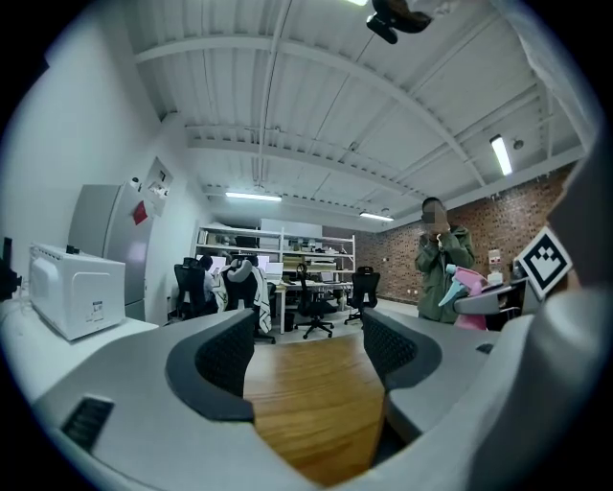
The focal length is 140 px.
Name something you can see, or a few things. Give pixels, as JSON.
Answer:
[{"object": "bottle", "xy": [475, 287]}]

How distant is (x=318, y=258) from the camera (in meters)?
3.60

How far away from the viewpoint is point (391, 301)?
3.76 meters

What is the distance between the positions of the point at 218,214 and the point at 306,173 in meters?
2.55

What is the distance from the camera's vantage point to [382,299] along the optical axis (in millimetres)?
4061

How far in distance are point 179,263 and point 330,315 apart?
3012 millimetres

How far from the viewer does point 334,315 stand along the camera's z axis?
108.10 inches

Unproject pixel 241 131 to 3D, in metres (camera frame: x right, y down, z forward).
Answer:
(-0.926, -1.566, 1.629)

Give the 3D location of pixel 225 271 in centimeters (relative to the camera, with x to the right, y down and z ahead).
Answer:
(-90.0, 31.5, 144.2)

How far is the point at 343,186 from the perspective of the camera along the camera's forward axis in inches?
116.50

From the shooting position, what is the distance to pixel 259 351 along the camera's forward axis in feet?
1.42

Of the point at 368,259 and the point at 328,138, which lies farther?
the point at 368,259

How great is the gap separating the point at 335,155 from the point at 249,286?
2272 millimetres

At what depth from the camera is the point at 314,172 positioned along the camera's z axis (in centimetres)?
254.3

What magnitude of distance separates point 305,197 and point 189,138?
8.695 feet

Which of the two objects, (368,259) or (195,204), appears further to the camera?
(368,259)

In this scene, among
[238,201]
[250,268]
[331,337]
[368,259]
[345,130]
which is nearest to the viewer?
[250,268]

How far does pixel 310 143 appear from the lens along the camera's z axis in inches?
74.42
